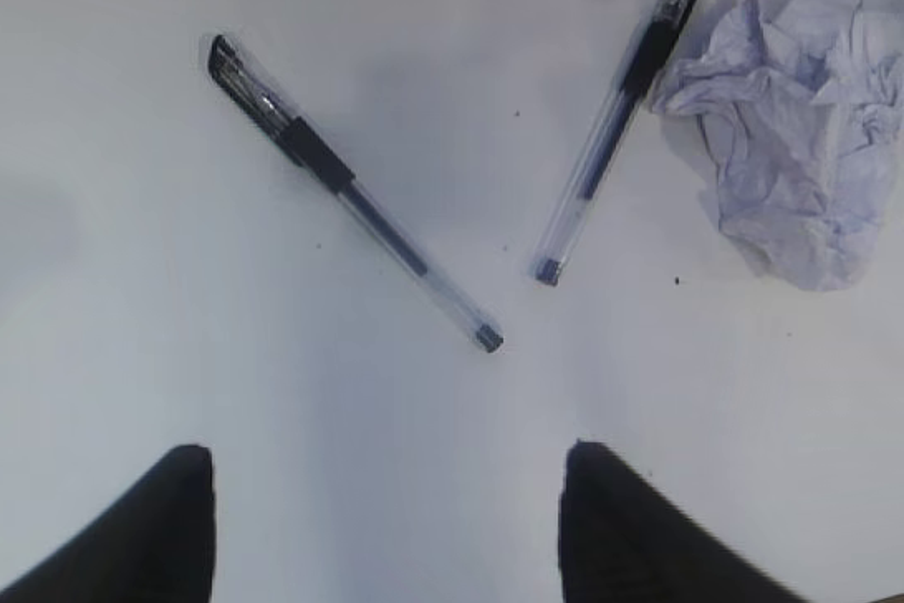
If the pen at column 232, row 67 were moved farther out on its current side of the gripper, which way would it go in the image, right or left? Answer in JSON.
Answer: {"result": "left"}
Which way does the pen at column 232, row 67 travel if it's shoved inward, toward the photo's middle, right or left? Answer in JSON.
Answer: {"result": "right"}
From the camera's own point of view, is the paper at column 792, row 91 toward its right or left? Answer in JSON.
Answer: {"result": "right"}
Should the camera swing left or right to bring the paper at column 792, row 91 toward the centre of the view? Answer in JSON.
Answer: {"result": "right"}
